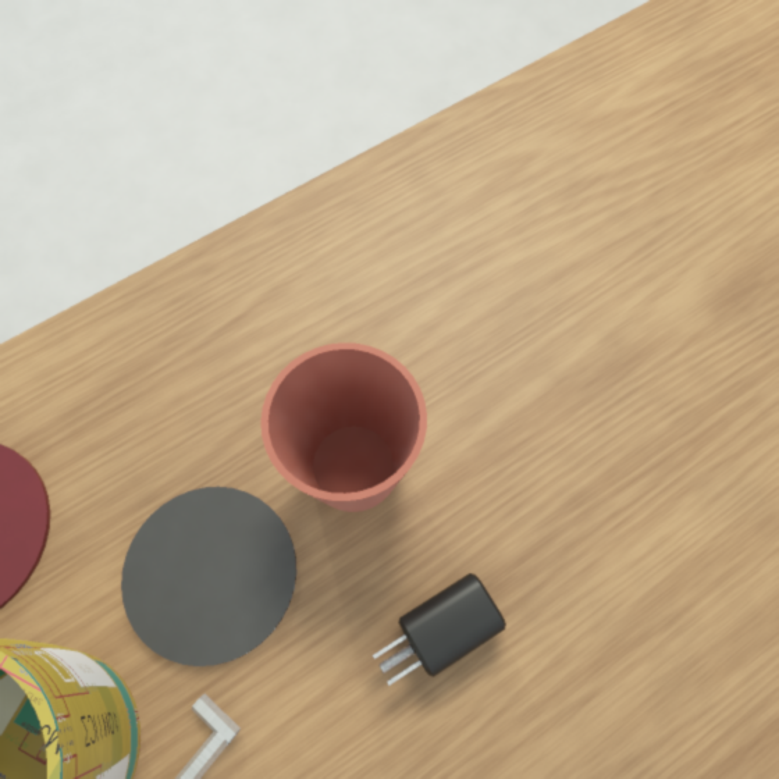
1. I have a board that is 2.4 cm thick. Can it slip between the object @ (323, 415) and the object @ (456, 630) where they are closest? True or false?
true
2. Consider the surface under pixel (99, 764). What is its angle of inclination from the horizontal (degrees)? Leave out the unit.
88
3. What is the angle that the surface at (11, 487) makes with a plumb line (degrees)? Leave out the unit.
90
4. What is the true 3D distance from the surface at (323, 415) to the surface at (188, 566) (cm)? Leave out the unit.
10.1
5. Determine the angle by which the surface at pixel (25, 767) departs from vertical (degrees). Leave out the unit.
90
